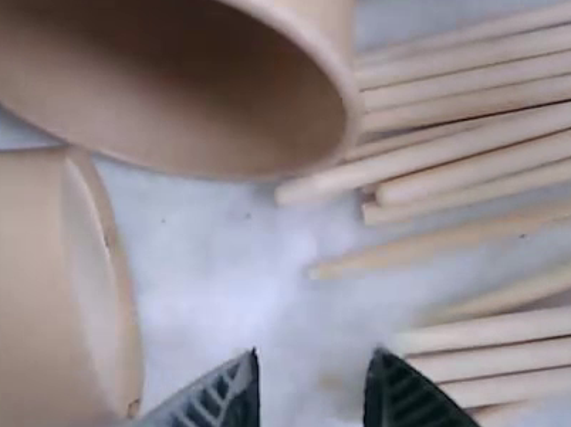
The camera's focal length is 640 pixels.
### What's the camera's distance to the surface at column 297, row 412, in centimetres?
The camera is 13.3 centimetres from the surface at column 297, row 412.

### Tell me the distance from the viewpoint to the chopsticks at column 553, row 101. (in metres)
The chopsticks at column 553, row 101 sits about 0.141 metres away.

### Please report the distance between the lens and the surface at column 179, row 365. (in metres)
Around 0.138 metres.

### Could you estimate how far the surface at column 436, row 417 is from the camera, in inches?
Depth: 4.1 inches.

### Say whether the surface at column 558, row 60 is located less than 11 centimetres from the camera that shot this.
No

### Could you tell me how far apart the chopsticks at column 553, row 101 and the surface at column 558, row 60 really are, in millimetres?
~9 millimetres

